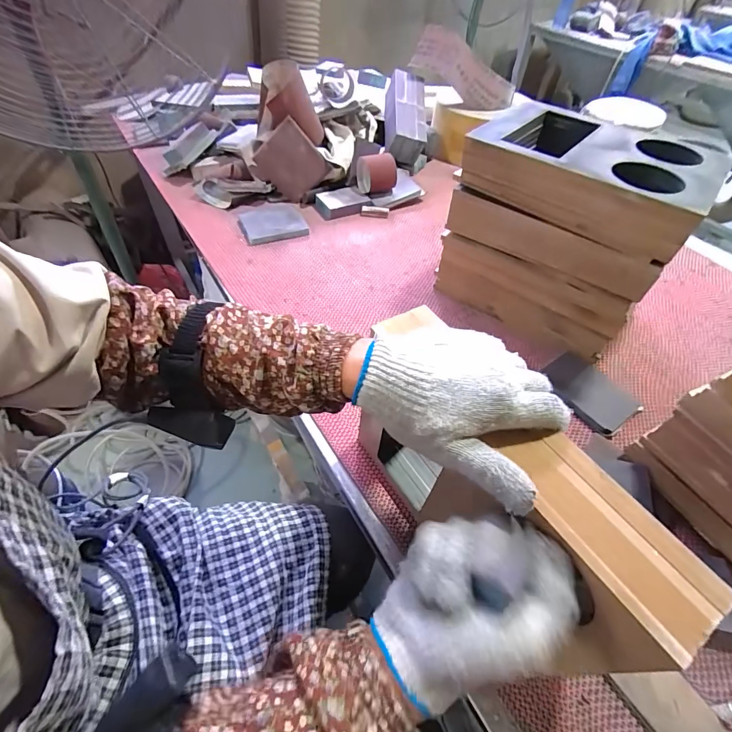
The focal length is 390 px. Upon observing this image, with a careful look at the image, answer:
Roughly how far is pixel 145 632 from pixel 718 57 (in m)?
2.710

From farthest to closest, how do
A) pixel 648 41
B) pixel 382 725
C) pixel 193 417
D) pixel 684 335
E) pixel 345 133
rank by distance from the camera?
pixel 648 41, pixel 345 133, pixel 684 335, pixel 193 417, pixel 382 725

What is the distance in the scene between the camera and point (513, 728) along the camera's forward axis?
32.5 cm

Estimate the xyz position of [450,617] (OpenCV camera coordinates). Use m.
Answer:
(0.049, 0.149, 0.227)

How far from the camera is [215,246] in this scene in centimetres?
73.4

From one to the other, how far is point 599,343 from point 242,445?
3.263 ft

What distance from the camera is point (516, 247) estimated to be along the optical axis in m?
0.566

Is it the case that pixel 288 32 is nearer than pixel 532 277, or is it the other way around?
pixel 532 277

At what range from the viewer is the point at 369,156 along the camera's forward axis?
0.808 metres

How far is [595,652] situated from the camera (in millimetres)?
246

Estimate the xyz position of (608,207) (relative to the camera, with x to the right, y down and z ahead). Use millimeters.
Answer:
(269, -177, 450)

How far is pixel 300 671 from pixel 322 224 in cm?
73.3

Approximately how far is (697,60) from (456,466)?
2499 mm

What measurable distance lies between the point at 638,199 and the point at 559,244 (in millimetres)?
104

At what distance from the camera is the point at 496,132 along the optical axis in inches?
20.63

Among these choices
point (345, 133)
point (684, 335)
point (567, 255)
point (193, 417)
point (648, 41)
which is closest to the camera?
point (193, 417)

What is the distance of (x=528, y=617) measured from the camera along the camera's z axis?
218mm

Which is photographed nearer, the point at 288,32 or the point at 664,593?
the point at 664,593

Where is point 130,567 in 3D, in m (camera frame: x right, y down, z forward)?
(-0.259, 0.220, 0.405)

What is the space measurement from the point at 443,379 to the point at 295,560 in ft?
1.139

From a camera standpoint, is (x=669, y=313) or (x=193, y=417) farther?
(x=669, y=313)

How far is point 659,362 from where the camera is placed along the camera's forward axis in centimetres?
62.0

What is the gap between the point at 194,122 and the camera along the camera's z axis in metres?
0.862
